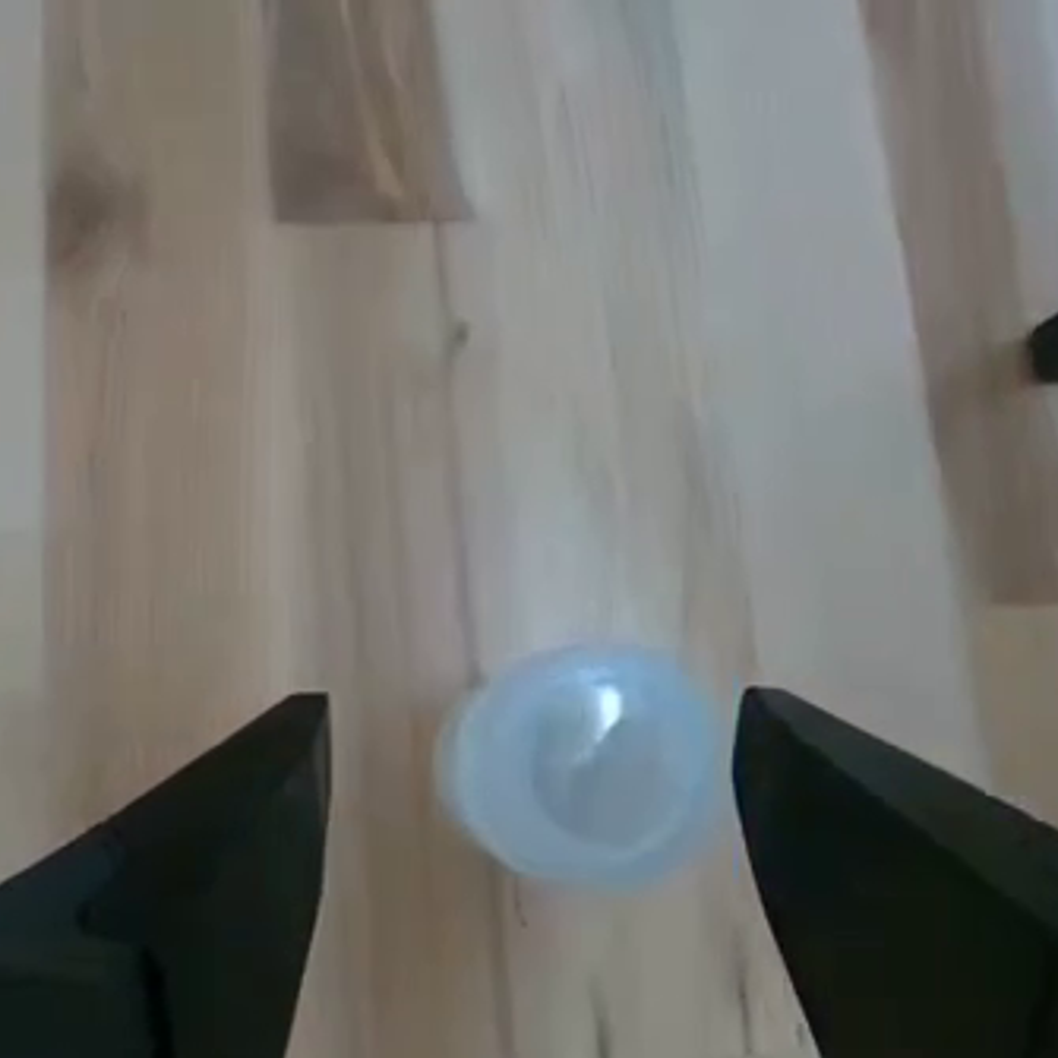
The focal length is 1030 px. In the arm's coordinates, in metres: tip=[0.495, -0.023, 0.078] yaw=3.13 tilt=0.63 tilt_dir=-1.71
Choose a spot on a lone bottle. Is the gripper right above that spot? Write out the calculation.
Lone bottle: at (579, 762)
Where the gripper would land: (505, 758)
Error right in the picture ≈ 0.009 m
Error up in the picture ≈ -0.001 m
Picture right, in the arm's axes = (cos(yaw), sin(yaw)) = (cos(3.13), sin(3.13)) = (-1.000, 0.012)
Picture up, in the arm's axes = (-sin(yaw), cos(yaw)) = (-0.012, -1.000)
Move = error right · picture right + error up · picture up = 0.009 · (-1.000, 0.012) + (-0.001) · (-0.012, -1.000) = (-0.009, 0.001) m
Target = tip + move = (0.495, -0.023) + (-0.009, 0.001) = (0.486, -0.022) m
Length of the move = √((-0.009)² + 0.001²) = 0.009 m
Lined up (within 0.02 m)? 0.009 < 0.02, so yes
